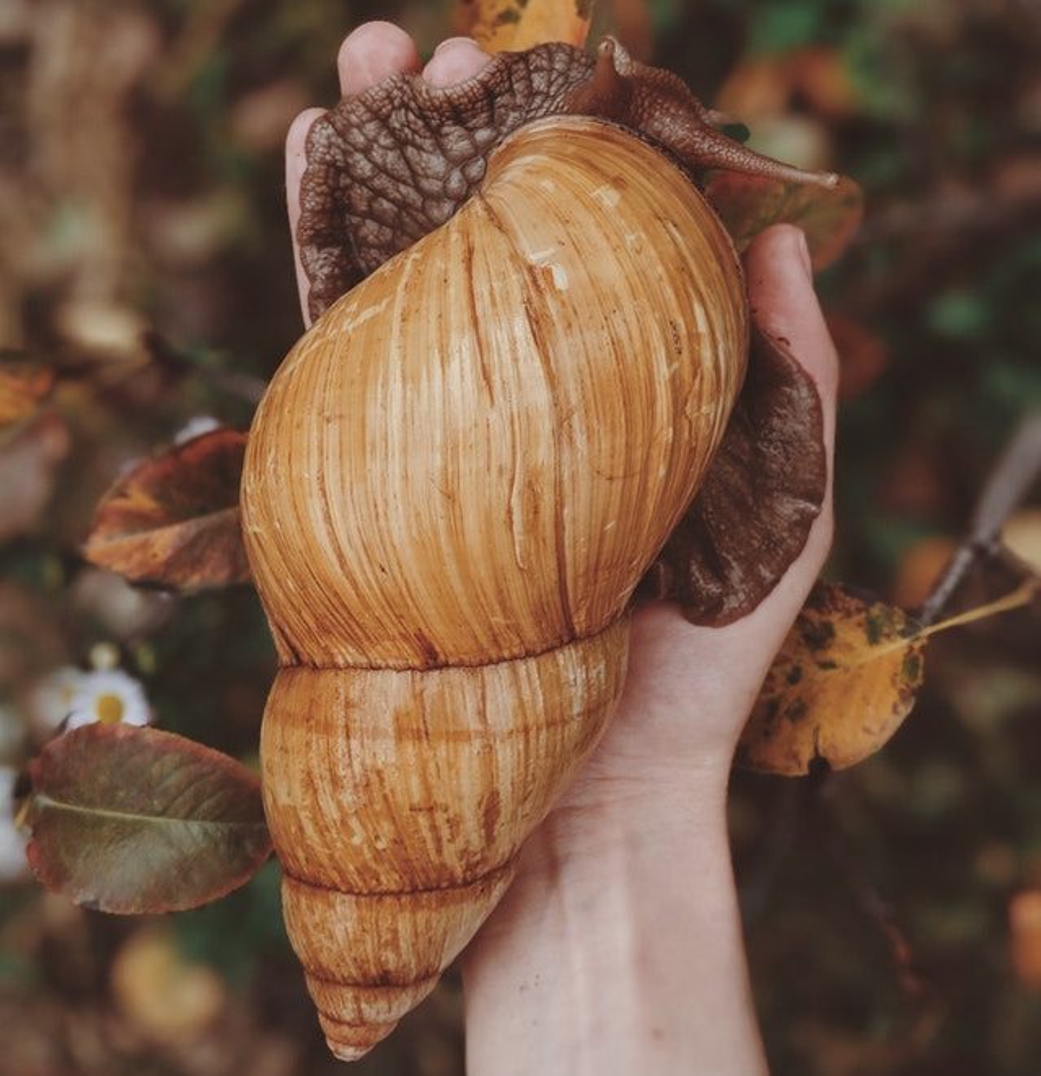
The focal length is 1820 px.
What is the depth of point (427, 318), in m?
0.376
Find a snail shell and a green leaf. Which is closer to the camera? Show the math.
Snail shell: pixel (476, 541), depth ≈ 37.6 cm
Green leaf: pixel (142, 821), depth ≈ 41.6 cm
Depths: 37.6 < 41.6
Closer: snail shell
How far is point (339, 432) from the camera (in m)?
0.377
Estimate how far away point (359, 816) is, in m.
0.385
